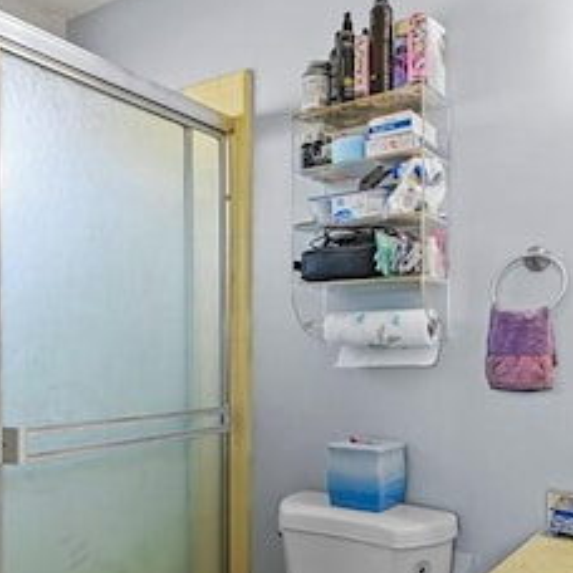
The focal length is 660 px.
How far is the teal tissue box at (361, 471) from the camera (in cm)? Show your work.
Opposite edges: (326, 474), (407, 474)
True size: about 19.6 cm
Apparent size = 407 - 326 = 81 px
Depth = focal length * true size / apparent size = 660 * 19.6 / 81 = 159.7 cm
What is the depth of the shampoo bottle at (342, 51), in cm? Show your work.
Opposite edges: (345, 11), (345, 102)
True size: about 21.9 cm
Apparent size = 102 - 11 = 91 px
Depth = focal length * true size / apparent size = 660 * 21.9 / 91 = 158.8 cm
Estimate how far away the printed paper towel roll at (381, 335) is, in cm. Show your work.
Opposite edges: (322, 338), (441, 336)
True size: about 29.2 cm
Apparent size = sqrt((441 - 322)^2 + (338 - 336)^2) = 119 px
Depth = focal length * true size / apparent size = 660 * 29.2 / 119 = 161.9 cm
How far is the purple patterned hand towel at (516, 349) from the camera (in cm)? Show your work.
Opposite edges: (520, 309), (520, 393)
True size: about 18.5 cm
Apparent size = 393 - 309 = 84 px
Depth = focal length * true size / apparent size = 660 * 18.5 / 84 = 145.4 cm
